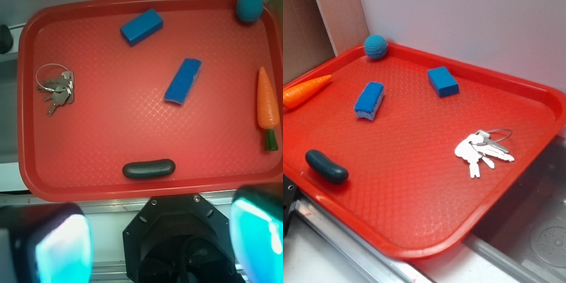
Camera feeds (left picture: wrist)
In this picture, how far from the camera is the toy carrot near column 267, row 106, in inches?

10.8 in

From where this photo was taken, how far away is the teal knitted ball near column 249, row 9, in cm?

27.7 cm

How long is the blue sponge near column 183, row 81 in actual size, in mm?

70 mm

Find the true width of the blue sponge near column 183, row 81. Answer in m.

0.029 m

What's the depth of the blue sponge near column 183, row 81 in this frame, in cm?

28.4 cm

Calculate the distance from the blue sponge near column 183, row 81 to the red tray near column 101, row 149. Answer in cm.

15.7 cm

